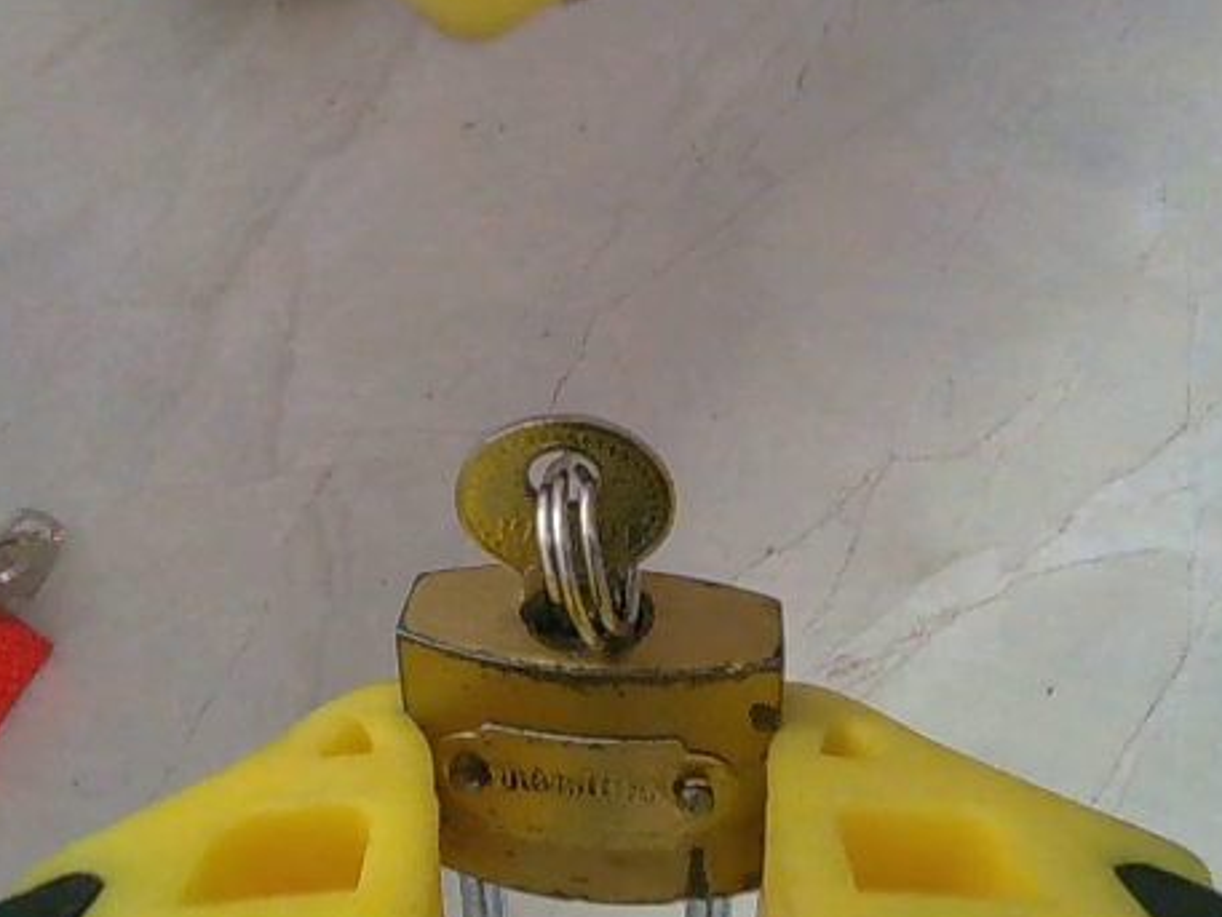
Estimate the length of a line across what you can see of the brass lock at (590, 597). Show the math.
Physical size ≈ 3.6 cm
Endpoints: (590, 423), (590, 899)
Size in pixels = 899 - 423 = 476 px
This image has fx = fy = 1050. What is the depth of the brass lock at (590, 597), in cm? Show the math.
Depth = focal length × physical size / size in pixels = 1050 × 3.6 / 476 = 7.9 cm
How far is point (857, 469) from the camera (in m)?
0.240
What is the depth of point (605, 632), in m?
0.081
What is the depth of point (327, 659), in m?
0.250
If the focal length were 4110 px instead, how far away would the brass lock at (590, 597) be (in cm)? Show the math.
Depth = focal length × physical size / size in pixels = 4110 × 3.6 / 476 = 31.1 cm
